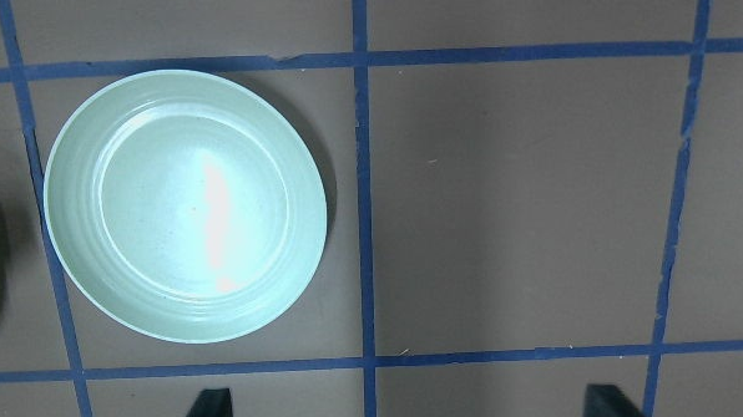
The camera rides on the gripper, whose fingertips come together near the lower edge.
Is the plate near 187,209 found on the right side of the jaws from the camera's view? No
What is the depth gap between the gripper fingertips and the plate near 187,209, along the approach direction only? About 11.1 inches
